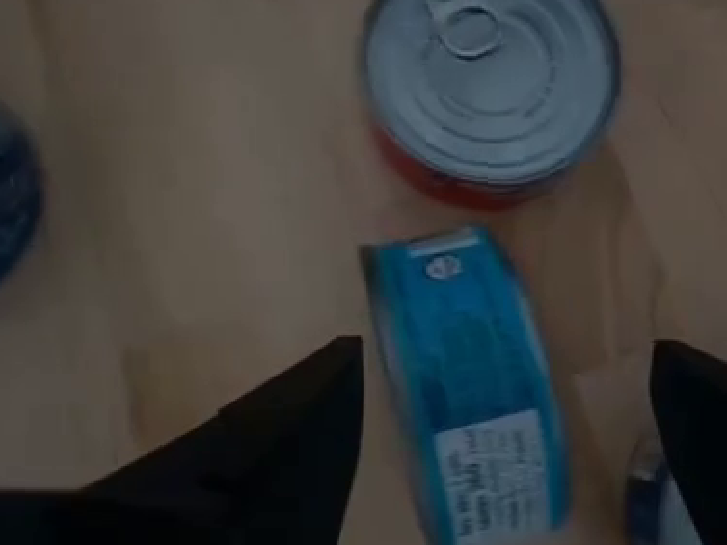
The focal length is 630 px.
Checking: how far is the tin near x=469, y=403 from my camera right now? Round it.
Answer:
0.13 m
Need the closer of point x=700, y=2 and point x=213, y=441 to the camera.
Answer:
point x=213, y=441
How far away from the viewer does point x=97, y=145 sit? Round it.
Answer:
0.22 m
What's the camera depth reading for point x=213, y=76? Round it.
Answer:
0.23 m
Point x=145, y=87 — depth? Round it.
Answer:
0.23 m
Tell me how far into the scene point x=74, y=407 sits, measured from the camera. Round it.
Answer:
0.21 m
